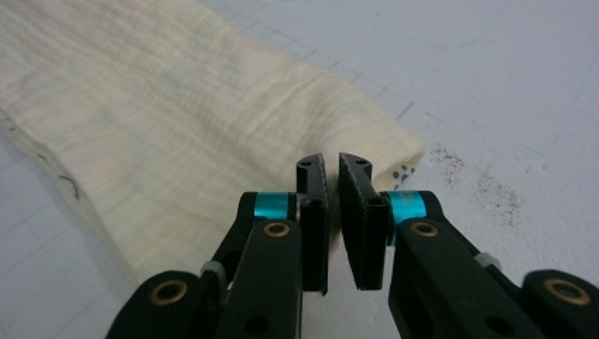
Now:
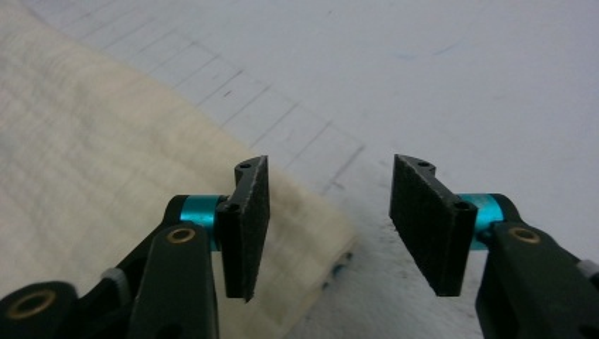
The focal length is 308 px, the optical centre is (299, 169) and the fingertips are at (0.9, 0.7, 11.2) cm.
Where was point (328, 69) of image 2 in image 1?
[381, 52]
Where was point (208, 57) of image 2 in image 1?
[287, 41]
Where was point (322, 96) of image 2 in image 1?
[378, 70]
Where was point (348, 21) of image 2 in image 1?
[392, 20]
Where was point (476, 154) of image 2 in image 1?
[496, 111]
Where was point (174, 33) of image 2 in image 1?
[258, 23]
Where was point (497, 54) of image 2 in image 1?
[510, 45]
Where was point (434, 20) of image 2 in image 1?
[459, 21]
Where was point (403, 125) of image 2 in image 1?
[440, 90]
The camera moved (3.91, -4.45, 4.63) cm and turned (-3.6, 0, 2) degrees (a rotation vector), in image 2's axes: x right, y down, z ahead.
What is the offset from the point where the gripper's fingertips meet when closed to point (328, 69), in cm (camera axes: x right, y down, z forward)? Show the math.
In image 1: (381, 52)
Lens distortion: small
With the camera's turn undone = (381, 52) rotated by (3.6, 0, -2) degrees = (379, 26)
Disparity in x = 379 - 328 = 51 px
Pixels from centre = 379 - 299 = 80 px
Depth = (focal length × move right - pixels from centre × move ahead) / disparity = (308 × 3.91 - 80 × 4.63) / 51 = (1204.28 - 370.4) / 51 = 833.88 / 51 = 16.4 cm
Right of the camera = (x - centre x) × depth / focal length = (328 - 299) × 16.4 / 308 = 1.5 cm
Down from the camera = (y - centre y) × depth / focal length = (69 - 169) × 16.4 / 308 = -5.3 cm
From the fingertips = (right, down, depth) - fingertips = (1.5, -5.3, 16.4) - (0.9, 0.7, 11.2) = (0.6, -6.0, 5.2) cm
Would the fingertips close on that exact spot? no
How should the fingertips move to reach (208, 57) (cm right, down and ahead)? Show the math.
In image 1: (287, 41)
Lens distortion: small
With the camera's turn undone = (287, 41) rotated by (3.6, 0, -2) degrees = (282, 18)
Disparity in x = 282 - 208 = 74 px
Pixels from centre = 282 - 299 = -17 px
Depth = (focal length × move right - pixels from centre × move ahead) / disparity = (308 × 3.91 - (-17) × 4.63) / 74 = (1204.28 - (-78.71)) / 74 = 1282.99 / 74 = 17.3 cm
Right of the camera = (x - centre x) × depth / focal length = (208 - 299) × 17.3 / 308 = -5.1 cm
Down from the camera = (y - centre y) × depth / focal length = (57 - 169) × 17.3 / 308 = -6.3 cm
From the fingertips = (right, down, depth) - fingertips = (-5.1, -6.3, 17.3) - (0.9, 0.7, 11.2) = (-6.0, -7.0, 6.1) cm
Would the fingertips close on that exact spot? no
